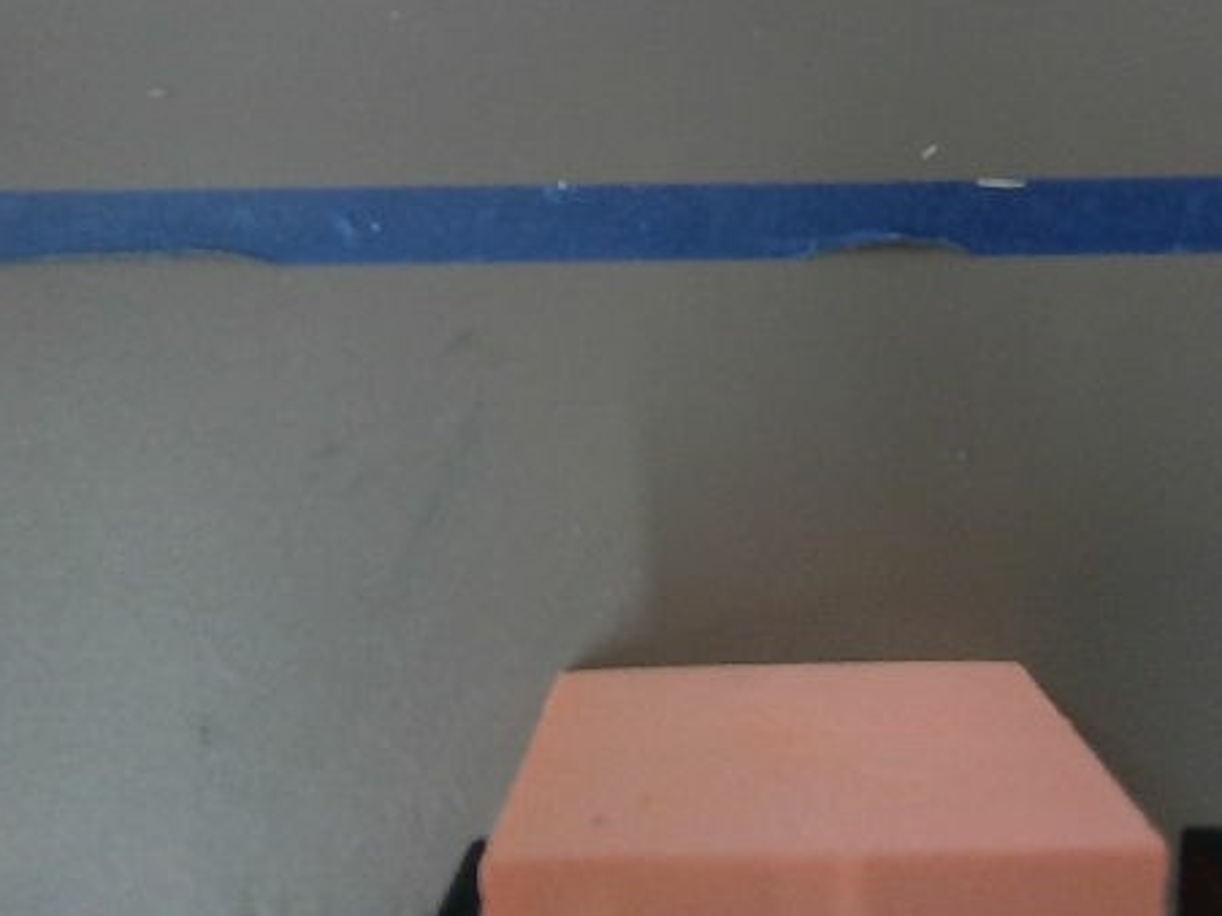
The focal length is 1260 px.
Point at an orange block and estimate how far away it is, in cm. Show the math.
Position in the image: (841, 868)
Endpoints: (483, 867), (1163, 867)
Apparent size = 1163 - 483 = 680 px
True size ≈ 6.0 cm
Depth = focal length × true size / apparent size = 1260 × 6.0 / 680 = 11.1 cm
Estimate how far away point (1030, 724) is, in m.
0.15
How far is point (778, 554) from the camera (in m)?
0.17
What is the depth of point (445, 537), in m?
0.17
